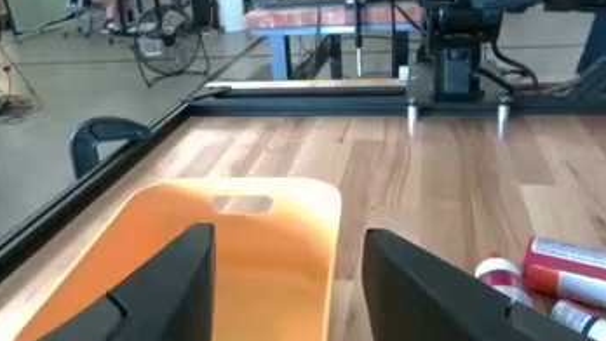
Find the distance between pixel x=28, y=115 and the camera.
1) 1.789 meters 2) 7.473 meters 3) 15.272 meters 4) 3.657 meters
4

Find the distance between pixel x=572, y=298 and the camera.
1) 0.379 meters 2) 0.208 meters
1

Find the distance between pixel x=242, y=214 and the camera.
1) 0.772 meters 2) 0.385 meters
2

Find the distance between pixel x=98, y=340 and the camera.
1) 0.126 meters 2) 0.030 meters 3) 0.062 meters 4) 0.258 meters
3

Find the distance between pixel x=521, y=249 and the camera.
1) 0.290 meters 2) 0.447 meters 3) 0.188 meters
2

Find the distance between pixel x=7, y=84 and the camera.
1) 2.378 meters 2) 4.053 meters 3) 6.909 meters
2

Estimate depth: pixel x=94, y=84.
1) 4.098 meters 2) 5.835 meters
1

